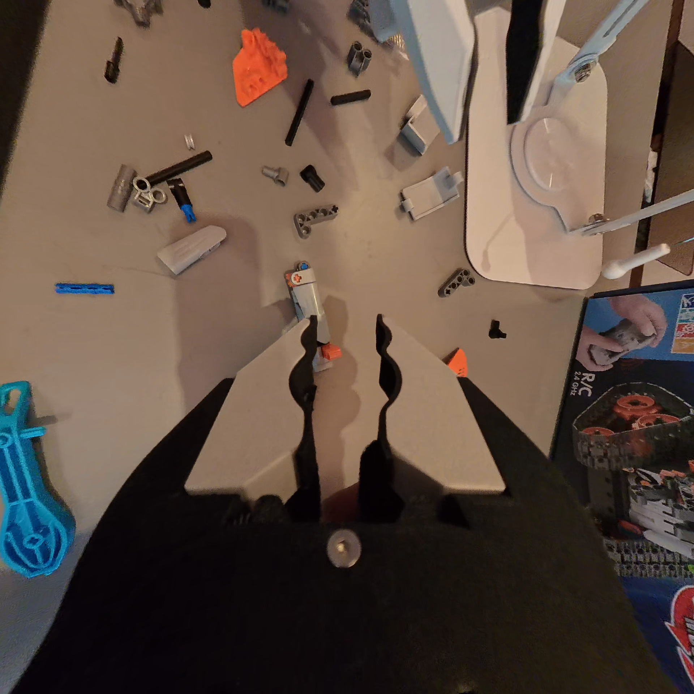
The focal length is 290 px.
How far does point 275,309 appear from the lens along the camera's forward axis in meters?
0.19

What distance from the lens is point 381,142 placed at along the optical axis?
0.706ft

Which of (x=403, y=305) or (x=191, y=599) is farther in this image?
(x=403, y=305)

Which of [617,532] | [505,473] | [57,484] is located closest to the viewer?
[505,473]

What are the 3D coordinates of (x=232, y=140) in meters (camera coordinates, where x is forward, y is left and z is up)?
(0.182, 0.071, 0.129)

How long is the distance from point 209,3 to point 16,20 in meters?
0.10

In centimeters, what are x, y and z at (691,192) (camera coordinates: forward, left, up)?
(17.9, -21.1, 9.5)

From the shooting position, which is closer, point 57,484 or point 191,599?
point 191,599

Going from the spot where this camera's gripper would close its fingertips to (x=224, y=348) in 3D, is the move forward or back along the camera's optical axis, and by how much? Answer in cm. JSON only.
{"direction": "forward", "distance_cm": 3.1}

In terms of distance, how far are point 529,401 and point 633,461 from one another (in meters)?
0.08

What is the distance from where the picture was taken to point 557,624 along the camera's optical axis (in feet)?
0.14

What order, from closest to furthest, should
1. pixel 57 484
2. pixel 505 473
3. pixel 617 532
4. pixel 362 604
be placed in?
pixel 362 604 → pixel 505 473 → pixel 57 484 → pixel 617 532

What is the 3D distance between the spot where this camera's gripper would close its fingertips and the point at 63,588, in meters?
0.21

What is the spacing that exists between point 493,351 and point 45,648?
27.6cm

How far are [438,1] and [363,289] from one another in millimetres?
141

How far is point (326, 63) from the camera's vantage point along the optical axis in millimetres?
200

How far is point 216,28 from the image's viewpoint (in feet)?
0.58

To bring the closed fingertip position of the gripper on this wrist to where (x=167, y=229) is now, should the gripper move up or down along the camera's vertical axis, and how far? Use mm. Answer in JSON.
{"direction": "up", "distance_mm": 54}

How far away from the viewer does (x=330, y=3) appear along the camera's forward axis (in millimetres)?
200

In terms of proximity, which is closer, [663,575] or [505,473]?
[505,473]

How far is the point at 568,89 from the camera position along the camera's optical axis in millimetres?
266

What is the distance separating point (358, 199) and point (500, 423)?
0.19 metres

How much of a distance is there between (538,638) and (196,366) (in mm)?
184

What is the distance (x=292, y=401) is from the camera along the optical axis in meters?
0.08

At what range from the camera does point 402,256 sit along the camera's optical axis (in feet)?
0.73

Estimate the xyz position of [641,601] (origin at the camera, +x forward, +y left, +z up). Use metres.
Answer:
(0.198, -0.200, -0.173)

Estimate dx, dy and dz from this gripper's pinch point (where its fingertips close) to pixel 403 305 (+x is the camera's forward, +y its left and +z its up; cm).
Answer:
(7.2, -4.3, 1.7)
